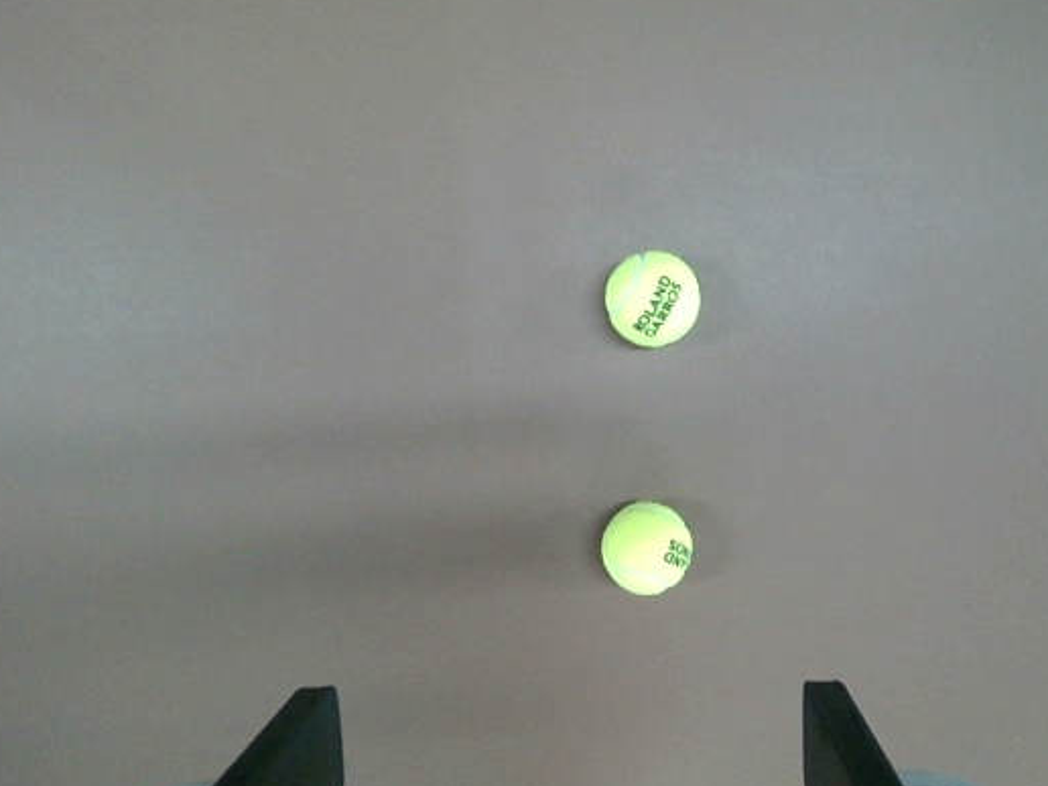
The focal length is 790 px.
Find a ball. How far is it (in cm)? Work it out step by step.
Location: (652, 291)
Opposite edges: (652, 250), (652, 346)
Size in pixels = 346 - 250 = 96 px
Physical size ~ 6.7 cm
Distance from the camera = focal length * physical size / size in pixels = 790 * 6.7 / 96 = 55.1 cm
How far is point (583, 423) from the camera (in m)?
0.615
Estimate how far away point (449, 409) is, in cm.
61.2
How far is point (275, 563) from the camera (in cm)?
62.4
